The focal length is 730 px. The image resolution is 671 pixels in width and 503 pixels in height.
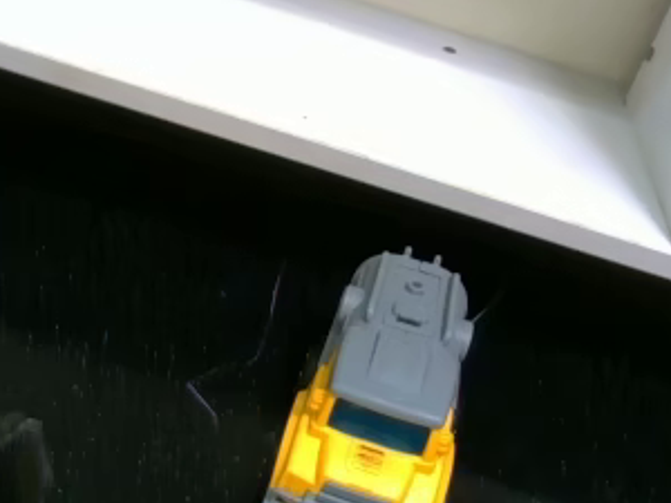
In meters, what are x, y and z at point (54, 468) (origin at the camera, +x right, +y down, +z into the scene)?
(-0.099, 0.076, 0.257)

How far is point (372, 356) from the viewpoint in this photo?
9.41 inches

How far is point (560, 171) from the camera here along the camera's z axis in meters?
0.333

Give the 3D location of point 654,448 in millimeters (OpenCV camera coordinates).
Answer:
(149, 92, 335)

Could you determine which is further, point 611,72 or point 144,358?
point 611,72

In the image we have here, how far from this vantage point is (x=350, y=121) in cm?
31.9

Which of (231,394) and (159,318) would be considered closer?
(231,394)

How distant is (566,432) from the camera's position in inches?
13.00

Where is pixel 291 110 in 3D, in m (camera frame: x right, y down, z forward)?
(-0.019, -0.061, 0.313)

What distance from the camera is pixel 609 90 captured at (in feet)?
1.428

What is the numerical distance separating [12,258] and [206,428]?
0.129 meters

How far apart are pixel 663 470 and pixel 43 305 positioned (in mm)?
286

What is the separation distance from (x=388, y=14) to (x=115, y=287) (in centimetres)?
23.9

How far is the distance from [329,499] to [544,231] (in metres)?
0.143

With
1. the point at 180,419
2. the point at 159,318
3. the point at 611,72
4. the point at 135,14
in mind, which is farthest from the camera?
the point at 611,72

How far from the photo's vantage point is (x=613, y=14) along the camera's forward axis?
1.403 feet

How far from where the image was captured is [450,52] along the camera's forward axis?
0.426 m

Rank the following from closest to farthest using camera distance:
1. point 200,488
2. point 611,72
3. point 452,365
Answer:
point 452,365 < point 200,488 < point 611,72

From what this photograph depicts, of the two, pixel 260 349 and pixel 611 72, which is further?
pixel 611 72

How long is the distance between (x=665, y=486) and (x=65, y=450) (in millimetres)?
251

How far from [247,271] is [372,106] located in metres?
0.104

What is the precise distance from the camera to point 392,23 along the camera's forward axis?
17.27 inches

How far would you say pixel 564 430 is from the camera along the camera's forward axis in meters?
0.331
